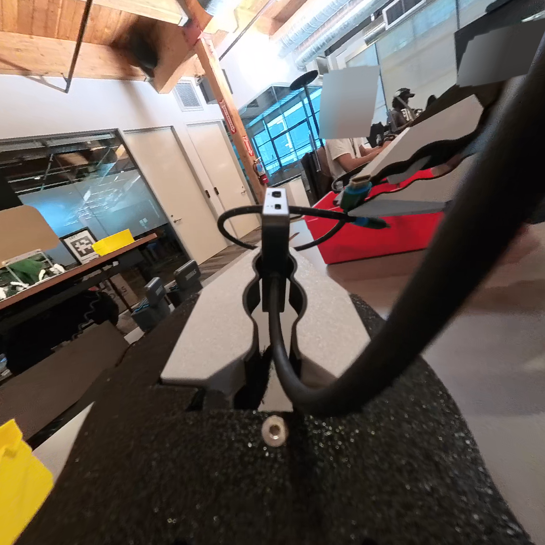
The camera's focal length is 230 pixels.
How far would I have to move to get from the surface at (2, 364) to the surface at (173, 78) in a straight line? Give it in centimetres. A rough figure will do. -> 446 centimetres
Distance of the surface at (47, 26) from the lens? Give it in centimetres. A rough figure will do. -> 269 centimetres
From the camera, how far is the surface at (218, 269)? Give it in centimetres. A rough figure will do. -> 360 centimetres
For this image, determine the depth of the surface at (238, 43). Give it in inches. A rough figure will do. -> 160 inches
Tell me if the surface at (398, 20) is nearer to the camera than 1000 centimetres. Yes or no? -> Yes
